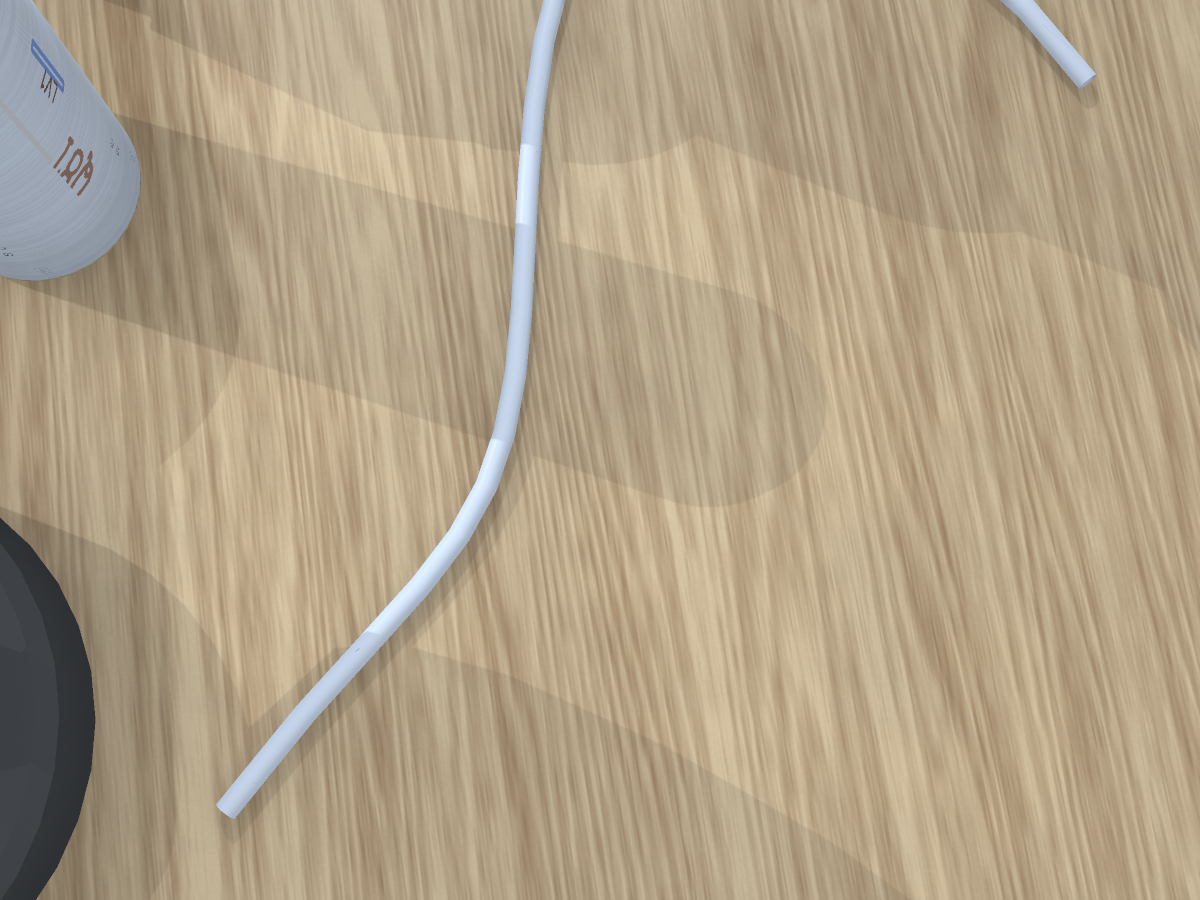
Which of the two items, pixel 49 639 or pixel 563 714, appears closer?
pixel 49 639

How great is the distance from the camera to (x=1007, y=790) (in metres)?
0.379

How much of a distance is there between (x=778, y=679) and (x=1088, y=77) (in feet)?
0.605

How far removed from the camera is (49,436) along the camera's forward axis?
394mm

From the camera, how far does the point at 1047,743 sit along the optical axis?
38.2cm

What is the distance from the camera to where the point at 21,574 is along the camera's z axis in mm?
355

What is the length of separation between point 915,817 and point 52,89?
26.7 centimetres

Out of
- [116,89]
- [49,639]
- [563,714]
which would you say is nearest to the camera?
[49,639]

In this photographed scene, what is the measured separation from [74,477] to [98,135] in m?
0.088

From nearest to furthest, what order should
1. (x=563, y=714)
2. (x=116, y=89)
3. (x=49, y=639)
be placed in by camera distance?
(x=49, y=639) < (x=563, y=714) < (x=116, y=89)

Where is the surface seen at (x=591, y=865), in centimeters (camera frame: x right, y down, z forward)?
(-0.2, 10.3, 37.4)

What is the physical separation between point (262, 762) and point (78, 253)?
0.138 meters

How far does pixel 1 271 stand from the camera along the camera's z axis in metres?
0.392

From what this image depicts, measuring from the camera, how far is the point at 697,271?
40.6cm

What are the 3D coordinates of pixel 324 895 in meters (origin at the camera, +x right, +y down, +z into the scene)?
(-0.068, 0.109, 0.372)

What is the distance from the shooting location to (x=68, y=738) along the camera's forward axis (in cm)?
35.6

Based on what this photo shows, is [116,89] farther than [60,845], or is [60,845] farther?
[116,89]

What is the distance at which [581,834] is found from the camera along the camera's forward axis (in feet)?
1.232

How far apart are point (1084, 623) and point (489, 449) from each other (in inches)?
6.26

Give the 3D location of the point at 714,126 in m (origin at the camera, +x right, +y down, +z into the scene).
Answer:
(0.031, -0.088, 0.414)

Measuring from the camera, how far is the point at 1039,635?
0.387 m
